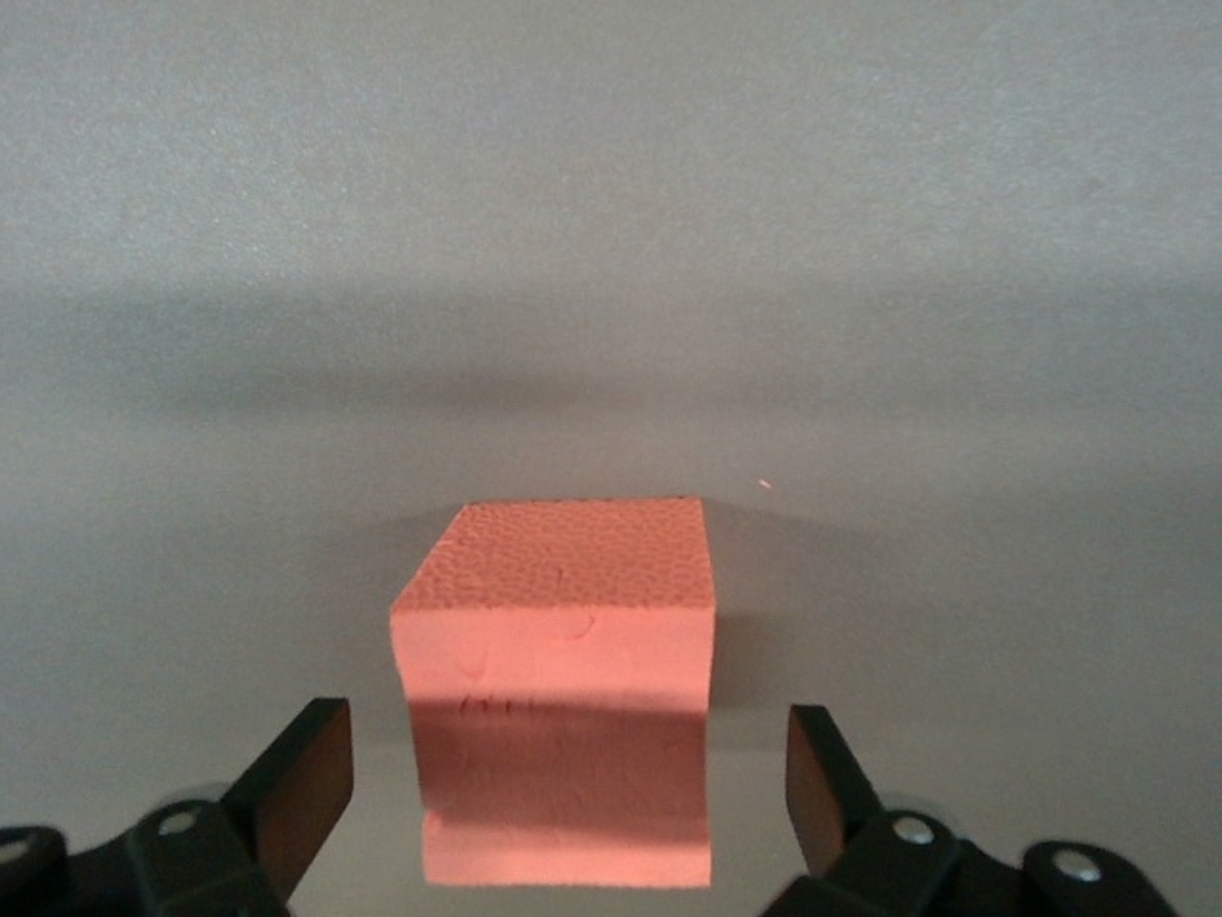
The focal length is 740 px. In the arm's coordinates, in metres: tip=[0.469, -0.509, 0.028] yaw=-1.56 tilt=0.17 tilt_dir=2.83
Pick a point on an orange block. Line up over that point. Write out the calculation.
Orange block: at (556, 690)
Spot straight below the gripper: (570, 746)
Gap right in the image ~ 0.001 m
Gap up in the image ~ 0.029 m
Image right, in the arm's axes = (cos(yaw), sin(yaw)) = (cos(-1.56), sin(-1.56)) = (0.011, -1.000)
Image up, in the arm's axes = (-sin(yaw), cos(yaw)) = (1.000, 0.011)
Move = gap right * image right + gap up * image up = 0.001 * (0.011, -1.000) + 0.029 * (1.000, 0.011) = (0.029, -0.001) m
New position = tip + move = (0.469, -0.509) + (0.029, -0.001) = (0.498, -0.510) m
Length of the move = sqrt(0.029**2 + (-0.001)**2) = 0.029 m
Lined up to begin with (within 0.02 m)? 0.029 >= 0.02, so no
